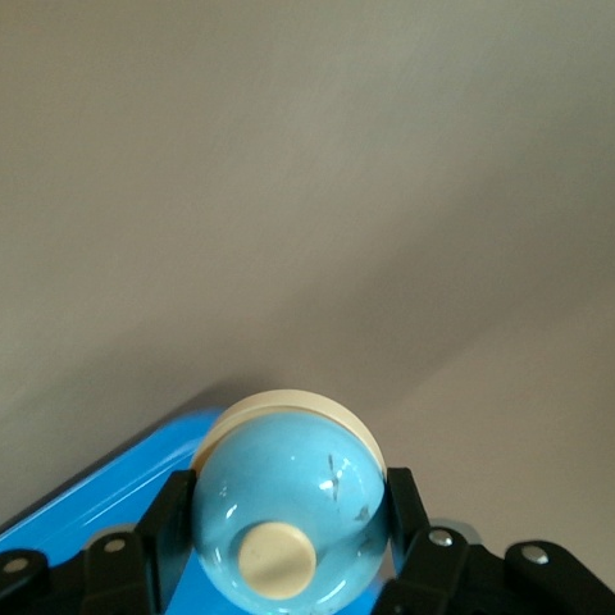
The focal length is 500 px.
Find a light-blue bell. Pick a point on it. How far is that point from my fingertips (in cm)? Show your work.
Where the fingertips would meet: pixel (290, 490), depth: about 16.4 cm
Light-blue bell: pixel (290, 492), depth: about 12.6 cm
Forward = object depth - fingertip depth = 12.6 - 16.4 = -3.8 cm
Right of the fingertips: about 0.2 cm
Down from the fingertips: about -1.3 cm
Distance = sqrt(forward^2 + right^2 + down^2) = sqrt((-3.8)^2 + 0.2^2 + (-1.3)^2) = 4.0 cm
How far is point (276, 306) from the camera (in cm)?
25.5
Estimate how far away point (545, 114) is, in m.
0.270
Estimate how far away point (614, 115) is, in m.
0.277
